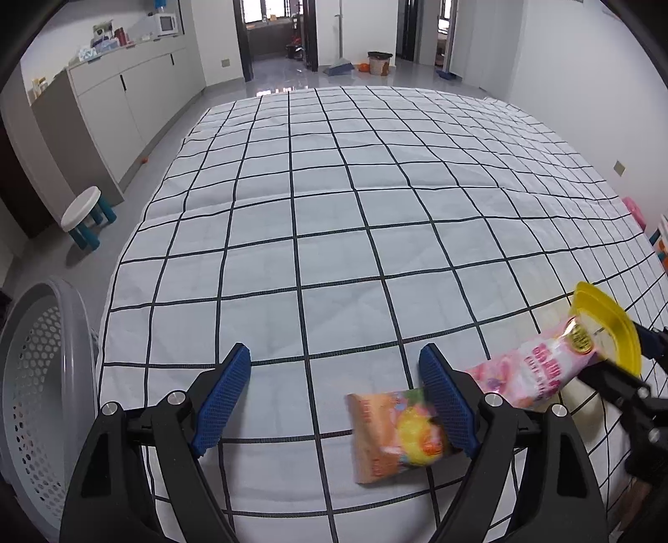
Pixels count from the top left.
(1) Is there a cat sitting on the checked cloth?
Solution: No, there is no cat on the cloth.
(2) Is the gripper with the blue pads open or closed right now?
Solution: The gripper is open, with a wide gap between its two blue pads.
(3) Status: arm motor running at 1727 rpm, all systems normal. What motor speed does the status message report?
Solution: The status message reports a motor speed of 1727 rpm.
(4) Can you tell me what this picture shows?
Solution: It shows a black gripper with blue pads over a white surface with a black grid pattern, with colourful packets and a yellow round object on the right, and a room with white cabinets, a small stool and a grey basket around it.
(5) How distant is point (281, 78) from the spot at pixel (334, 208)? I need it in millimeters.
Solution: 2859 millimeters.
